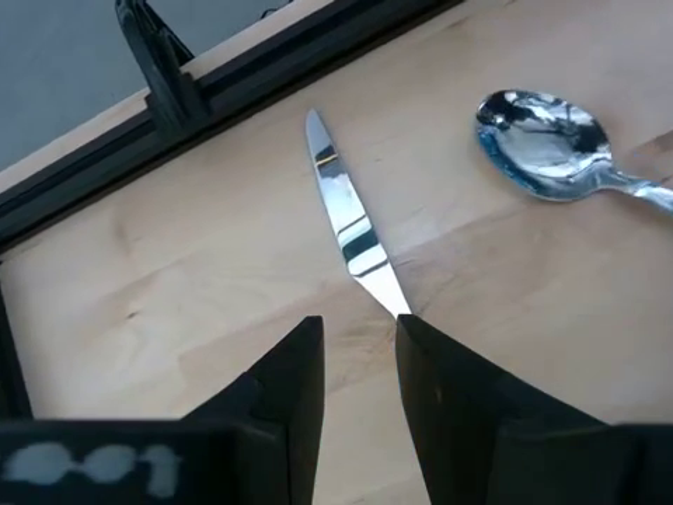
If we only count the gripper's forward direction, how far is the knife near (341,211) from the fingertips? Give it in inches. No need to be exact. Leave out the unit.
4
